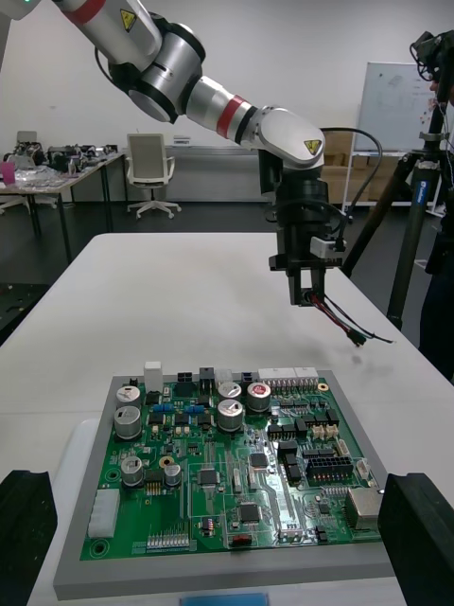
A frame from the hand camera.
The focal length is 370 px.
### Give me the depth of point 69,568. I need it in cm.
roughly 18.2 cm

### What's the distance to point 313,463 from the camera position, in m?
roughly 0.229 m

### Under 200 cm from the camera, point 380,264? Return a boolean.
false

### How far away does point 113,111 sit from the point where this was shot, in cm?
roughly 474.2 cm

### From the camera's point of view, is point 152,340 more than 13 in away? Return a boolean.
true

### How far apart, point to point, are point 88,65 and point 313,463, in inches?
roughly 217.5 in

